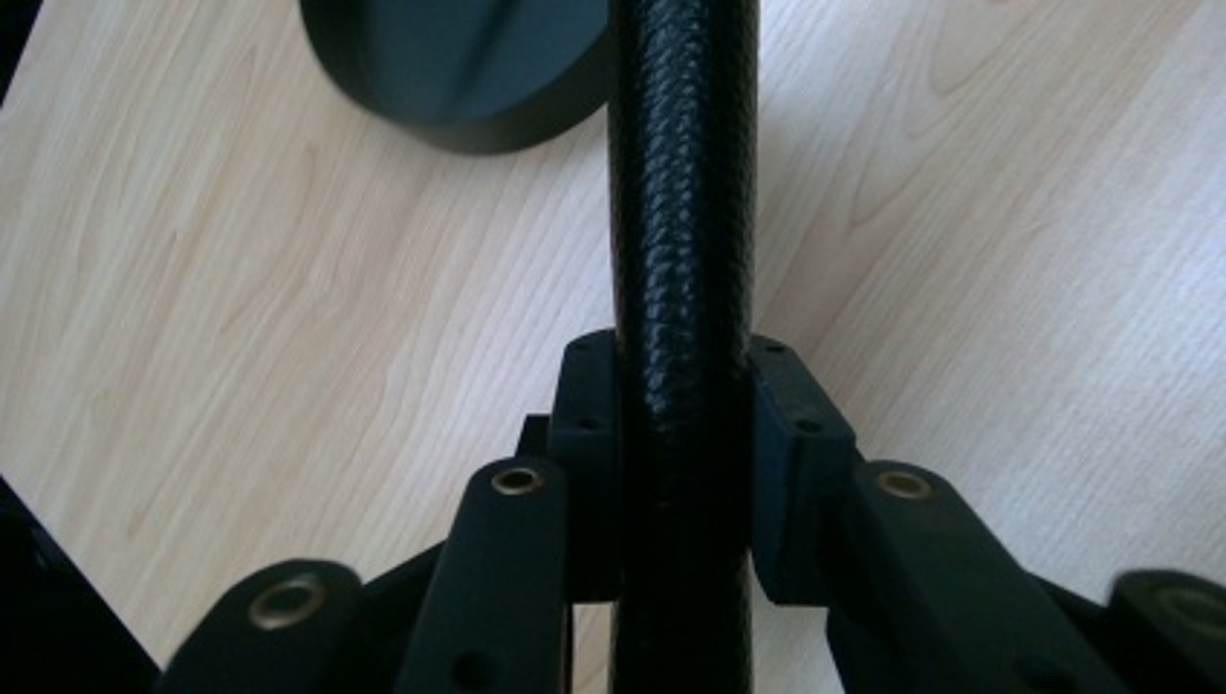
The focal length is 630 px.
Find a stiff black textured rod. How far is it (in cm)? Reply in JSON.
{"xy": [683, 218], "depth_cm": 8.8}
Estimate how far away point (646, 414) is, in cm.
9.0
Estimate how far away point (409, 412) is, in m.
0.253
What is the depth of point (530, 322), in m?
0.236
